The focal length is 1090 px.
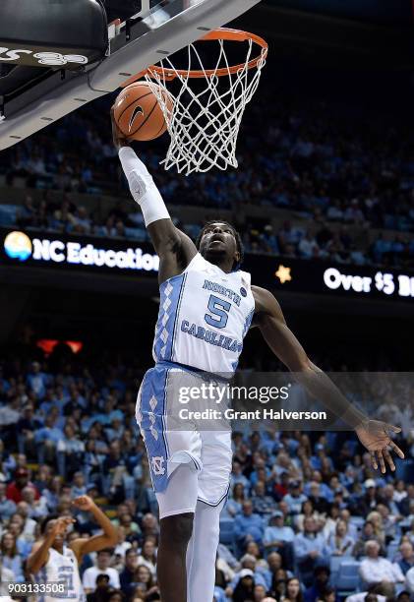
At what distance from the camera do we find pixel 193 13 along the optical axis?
4.21 m

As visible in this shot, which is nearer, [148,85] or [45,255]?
[148,85]

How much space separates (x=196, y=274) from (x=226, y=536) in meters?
8.31

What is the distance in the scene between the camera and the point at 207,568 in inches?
168

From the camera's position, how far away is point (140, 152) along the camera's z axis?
19531 millimetres

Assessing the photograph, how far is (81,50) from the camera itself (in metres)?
4.49

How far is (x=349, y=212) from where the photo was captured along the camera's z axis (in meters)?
20.0

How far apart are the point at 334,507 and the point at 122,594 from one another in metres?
4.76

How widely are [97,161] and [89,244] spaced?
3.44 m

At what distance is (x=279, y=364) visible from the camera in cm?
1909

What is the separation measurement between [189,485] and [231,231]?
1.10 m

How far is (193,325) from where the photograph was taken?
14.1 ft

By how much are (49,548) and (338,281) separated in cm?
1129

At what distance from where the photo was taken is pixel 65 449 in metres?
13.2

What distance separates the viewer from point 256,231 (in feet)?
58.8

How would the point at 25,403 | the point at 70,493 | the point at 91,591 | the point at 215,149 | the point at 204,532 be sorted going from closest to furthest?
the point at 204,532
the point at 215,149
the point at 91,591
the point at 70,493
the point at 25,403

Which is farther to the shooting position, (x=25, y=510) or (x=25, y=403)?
(x=25, y=403)

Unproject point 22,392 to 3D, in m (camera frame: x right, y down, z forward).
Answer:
(-2.41, 1.20, 14.15)

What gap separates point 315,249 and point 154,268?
3336mm

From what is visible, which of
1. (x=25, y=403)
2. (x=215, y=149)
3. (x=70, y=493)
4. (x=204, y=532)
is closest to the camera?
(x=204, y=532)

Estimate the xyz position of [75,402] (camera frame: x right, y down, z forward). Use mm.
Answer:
(-1770, 1367, 14578)

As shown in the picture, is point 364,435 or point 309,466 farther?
point 309,466

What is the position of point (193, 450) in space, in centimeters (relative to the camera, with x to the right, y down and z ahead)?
(-5, 58, 419)
